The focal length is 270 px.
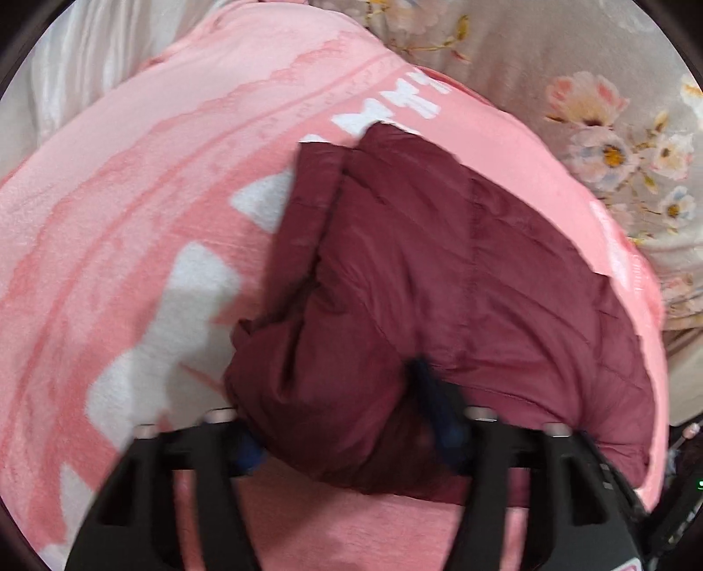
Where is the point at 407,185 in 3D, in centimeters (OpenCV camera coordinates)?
(3.3, -6.7, 15.5)

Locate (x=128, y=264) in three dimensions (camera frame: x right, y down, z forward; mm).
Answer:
(-125, -17, 113)

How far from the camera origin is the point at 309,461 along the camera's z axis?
3.35 inches

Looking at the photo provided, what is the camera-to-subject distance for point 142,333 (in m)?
0.103

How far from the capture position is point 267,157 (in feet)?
0.596

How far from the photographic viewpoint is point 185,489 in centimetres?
7.9

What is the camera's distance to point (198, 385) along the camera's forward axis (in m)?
0.104

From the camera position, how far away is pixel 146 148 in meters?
0.150

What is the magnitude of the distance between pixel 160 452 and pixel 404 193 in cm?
16.8

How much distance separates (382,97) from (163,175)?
311 millimetres

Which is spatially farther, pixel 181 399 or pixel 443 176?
pixel 443 176

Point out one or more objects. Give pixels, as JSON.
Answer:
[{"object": "blanket", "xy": [109, 220]}]

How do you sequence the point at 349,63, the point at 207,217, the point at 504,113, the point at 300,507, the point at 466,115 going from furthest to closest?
the point at 504,113
the point at 466,115
the point at 349,63
the point at 207,217
the point at 300,507

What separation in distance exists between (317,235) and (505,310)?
0.112 m

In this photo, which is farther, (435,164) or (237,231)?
(435,164)

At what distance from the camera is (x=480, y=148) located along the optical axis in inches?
13.69

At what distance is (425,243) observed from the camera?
0.139 m
